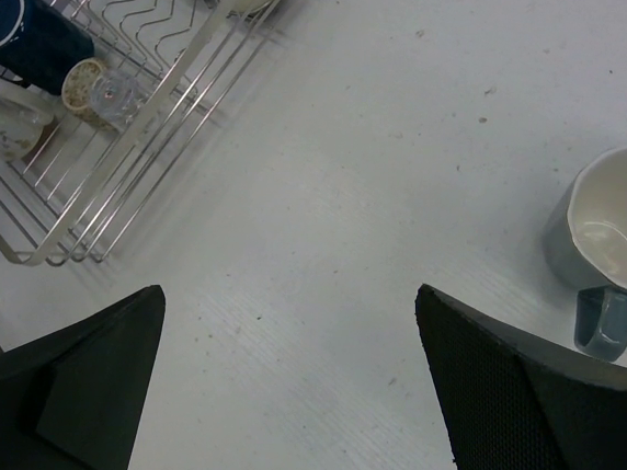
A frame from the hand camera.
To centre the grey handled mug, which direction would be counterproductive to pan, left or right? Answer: left
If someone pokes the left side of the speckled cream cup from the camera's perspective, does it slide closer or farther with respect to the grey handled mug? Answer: closer
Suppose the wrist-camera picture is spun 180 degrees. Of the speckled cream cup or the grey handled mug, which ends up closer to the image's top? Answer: the grey handled mug
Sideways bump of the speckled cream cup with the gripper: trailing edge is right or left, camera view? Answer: right
